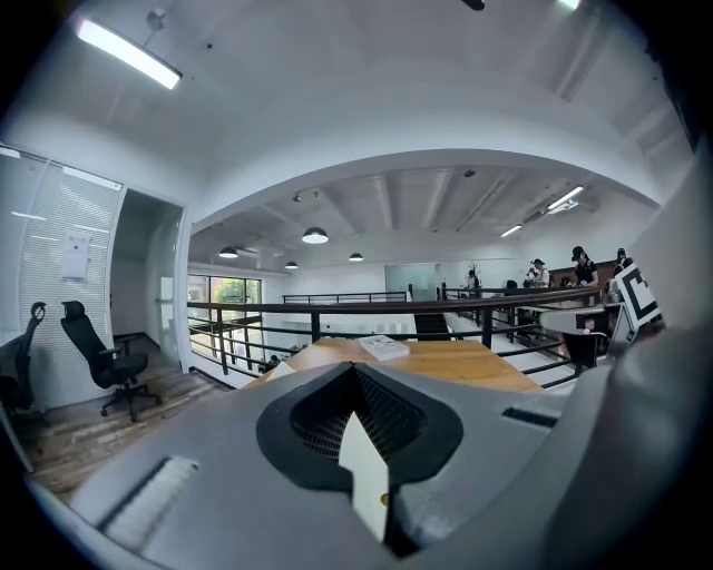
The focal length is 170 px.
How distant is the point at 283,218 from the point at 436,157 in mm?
4758

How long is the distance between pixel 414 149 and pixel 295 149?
3.828 feet

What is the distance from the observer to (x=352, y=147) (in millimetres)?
1234

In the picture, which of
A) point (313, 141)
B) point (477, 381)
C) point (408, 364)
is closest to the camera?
point (477, 381)

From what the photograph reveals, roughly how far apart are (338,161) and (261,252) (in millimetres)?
4823

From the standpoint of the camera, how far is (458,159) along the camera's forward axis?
3.639 feet

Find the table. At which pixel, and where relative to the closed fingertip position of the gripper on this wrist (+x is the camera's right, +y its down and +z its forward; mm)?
(469, 362), offset (502, 302, 505)

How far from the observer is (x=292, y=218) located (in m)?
5.090

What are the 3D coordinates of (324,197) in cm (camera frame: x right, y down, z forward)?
(-77.1, -224.6, 417.0)

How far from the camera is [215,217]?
1.841 m

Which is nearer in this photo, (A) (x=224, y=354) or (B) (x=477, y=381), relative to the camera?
(B) (x=477, y=381)

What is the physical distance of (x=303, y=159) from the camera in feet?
4.487

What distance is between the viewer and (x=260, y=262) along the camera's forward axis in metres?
5.112

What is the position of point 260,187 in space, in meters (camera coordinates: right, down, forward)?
(-0.979, -0.989, 1.495)

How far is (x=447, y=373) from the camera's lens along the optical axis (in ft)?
1.845

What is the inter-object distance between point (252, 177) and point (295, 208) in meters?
3.266

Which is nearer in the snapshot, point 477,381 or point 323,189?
point 477,381

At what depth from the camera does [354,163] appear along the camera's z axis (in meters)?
1.242
